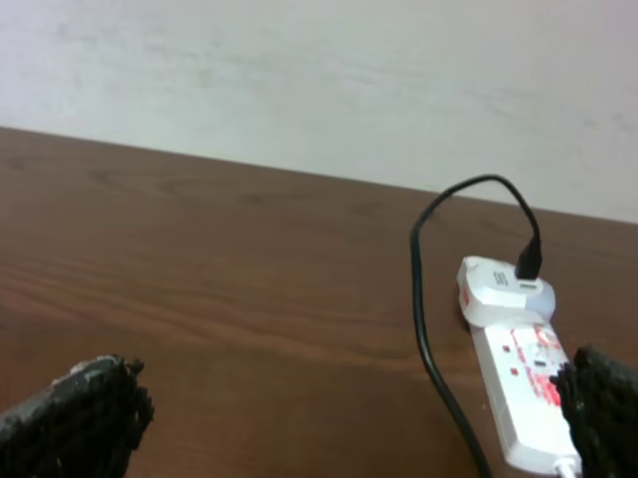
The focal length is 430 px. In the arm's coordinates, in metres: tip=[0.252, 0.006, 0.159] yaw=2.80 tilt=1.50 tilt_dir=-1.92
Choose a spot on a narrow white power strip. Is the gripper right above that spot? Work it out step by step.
Narrow white power strip: at (508, 304)
Where the gripper would land: below the image
Gap right in the image: about 0.145 m
Gap up in the image: about 0.208 m
Image right, in the arm's axes = (cos(yaw), sin(yaw)) = (cos(2.80), sin(2.80)) = (-0.942, 0.335)
Image up, in the arm's axes = (-sin(yaw), cos(yaw)) = (-0.335, -0.942)
Move = gap right * image right + gap up * image up = 0.145 * (-0.942, 0.335) + 0.208 * (-0.335, -0.942) = (-0.206, -0.147) m
Goal = tip + move = (0.252, 0.006) + (-0.206, -0.147) = (0.046, -0.141) m
Length of the move = sqrt((-0.206)^2 + (-0.147)^2) = 0.253 m
Lined up (within 0.02 m)? 0.253 >= 0.02, so no
